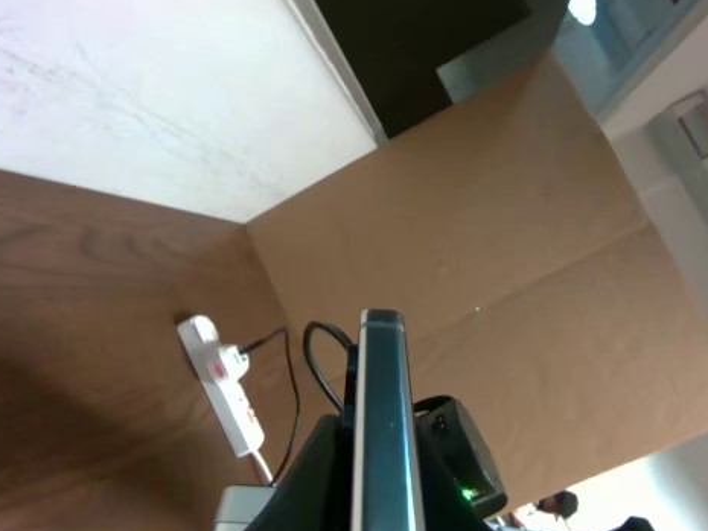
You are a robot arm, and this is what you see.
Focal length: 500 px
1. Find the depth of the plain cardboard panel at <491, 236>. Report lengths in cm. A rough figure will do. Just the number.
102
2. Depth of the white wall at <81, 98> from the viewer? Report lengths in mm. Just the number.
498
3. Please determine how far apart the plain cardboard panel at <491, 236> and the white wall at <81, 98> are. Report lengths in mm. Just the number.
768
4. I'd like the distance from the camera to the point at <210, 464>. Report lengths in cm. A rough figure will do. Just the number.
63
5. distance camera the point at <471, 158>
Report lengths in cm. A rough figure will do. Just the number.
103
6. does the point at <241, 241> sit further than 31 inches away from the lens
Yes.
